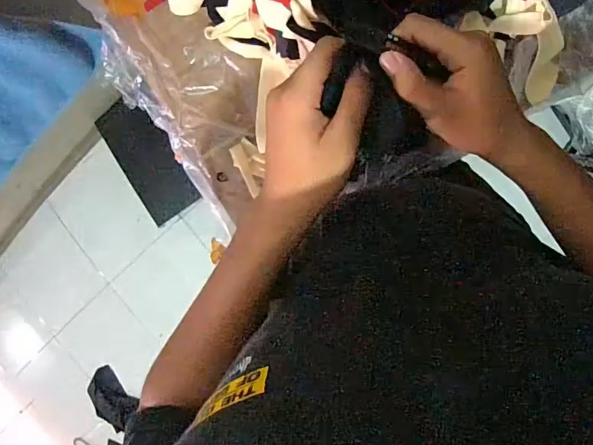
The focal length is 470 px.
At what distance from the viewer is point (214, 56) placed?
2.151 feet

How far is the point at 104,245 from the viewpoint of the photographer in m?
1.60

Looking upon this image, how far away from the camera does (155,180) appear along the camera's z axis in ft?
4.96

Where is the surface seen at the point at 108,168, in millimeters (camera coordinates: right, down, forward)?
(-648, -185, 1526)

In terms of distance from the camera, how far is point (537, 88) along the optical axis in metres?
0.58

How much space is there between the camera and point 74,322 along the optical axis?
1.75 m

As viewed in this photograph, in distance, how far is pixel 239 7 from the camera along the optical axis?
60.9 centimetres

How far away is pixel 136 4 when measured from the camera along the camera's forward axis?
2.115ft

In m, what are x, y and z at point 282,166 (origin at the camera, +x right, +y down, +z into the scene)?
(-0.010, -0.041, 0.343)

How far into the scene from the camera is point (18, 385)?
195.6 cm

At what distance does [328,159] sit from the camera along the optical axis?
1.098 ft

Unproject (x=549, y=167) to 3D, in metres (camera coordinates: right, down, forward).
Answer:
(0.198, -0.044, 0.333)
